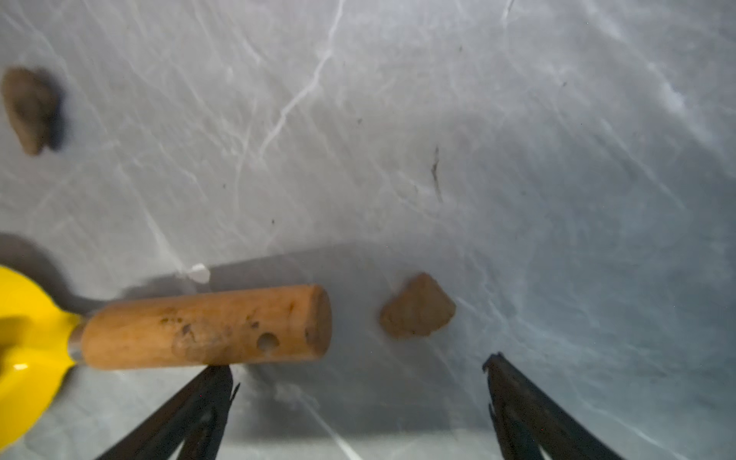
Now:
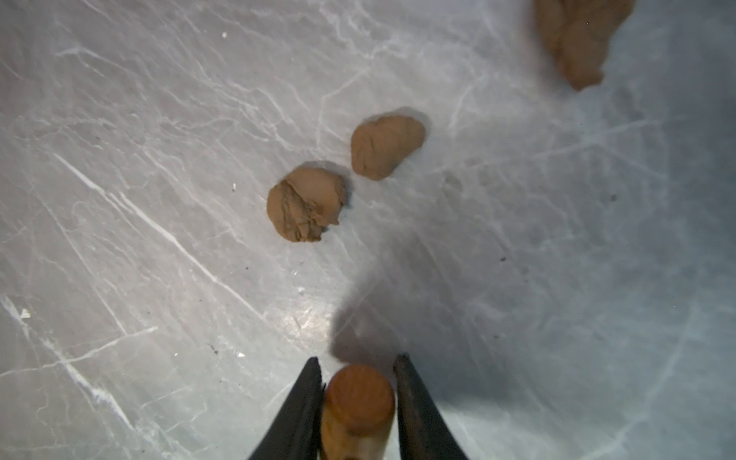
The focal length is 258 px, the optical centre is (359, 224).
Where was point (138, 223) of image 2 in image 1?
out of view
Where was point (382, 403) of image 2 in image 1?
moved
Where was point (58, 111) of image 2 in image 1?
out of view
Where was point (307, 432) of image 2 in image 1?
on the gripper
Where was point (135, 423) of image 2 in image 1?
out of view
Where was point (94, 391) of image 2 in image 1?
out of view
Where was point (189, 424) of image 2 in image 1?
out of view
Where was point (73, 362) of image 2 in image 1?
out of view
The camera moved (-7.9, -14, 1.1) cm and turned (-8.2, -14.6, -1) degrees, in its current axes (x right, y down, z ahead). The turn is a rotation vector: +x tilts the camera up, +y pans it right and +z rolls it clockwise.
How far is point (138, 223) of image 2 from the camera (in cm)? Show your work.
Same point in image 1: out of view, so can't triangulate
Depth ≈ 11.8 cm
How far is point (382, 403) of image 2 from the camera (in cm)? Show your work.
Same point in image 1: it moved, so can't triangulate
Depth ≈ 7.5 cm
